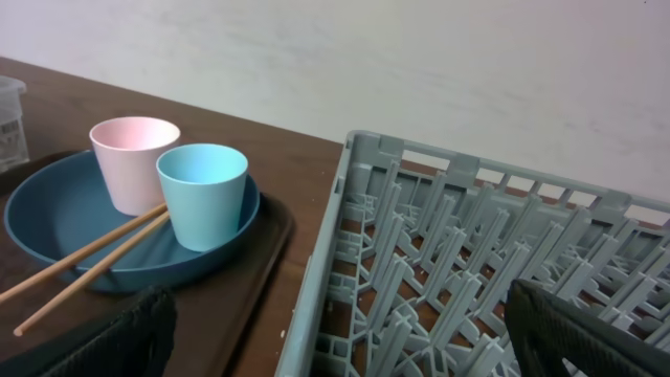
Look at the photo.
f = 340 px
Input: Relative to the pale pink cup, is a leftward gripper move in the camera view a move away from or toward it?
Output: toward
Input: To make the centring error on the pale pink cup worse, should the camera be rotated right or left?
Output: right
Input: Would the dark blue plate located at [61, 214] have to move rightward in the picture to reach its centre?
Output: yes
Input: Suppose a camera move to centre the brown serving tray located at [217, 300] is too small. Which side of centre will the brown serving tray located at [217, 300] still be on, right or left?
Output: left
